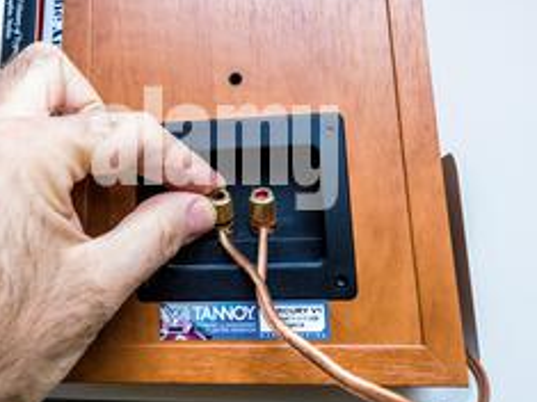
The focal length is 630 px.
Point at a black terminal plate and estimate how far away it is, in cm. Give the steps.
Pixel: (298, 208)
Opposite edges: (220, 300), (325, 113)
Size in the image = √((325 − 220)² + (300 − 113)²) = 214 px
Actual size ≈ 9.5 cm
Distance from the camera = focal length × actual size ÷ size in the image = 630 × 9.5 ÷ 214 = 28.0 cm
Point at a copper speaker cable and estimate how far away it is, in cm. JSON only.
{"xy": [339, 371], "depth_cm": 23.6}
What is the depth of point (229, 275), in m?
0.275
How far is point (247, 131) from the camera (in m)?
0.281
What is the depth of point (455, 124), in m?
0.497
